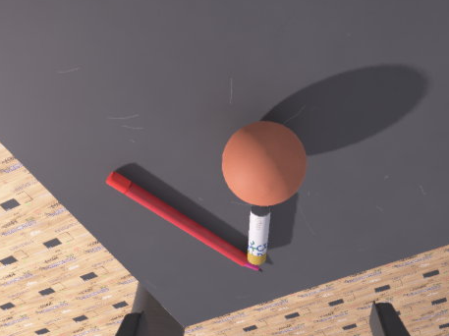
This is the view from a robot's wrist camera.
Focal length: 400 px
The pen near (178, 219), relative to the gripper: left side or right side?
Should be left.
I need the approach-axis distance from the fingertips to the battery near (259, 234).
Something like 12.6 cm.
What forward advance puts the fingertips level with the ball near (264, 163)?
9.2 cm.
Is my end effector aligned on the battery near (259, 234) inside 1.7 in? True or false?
False
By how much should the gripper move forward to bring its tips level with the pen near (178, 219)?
13.1 cm ahead.
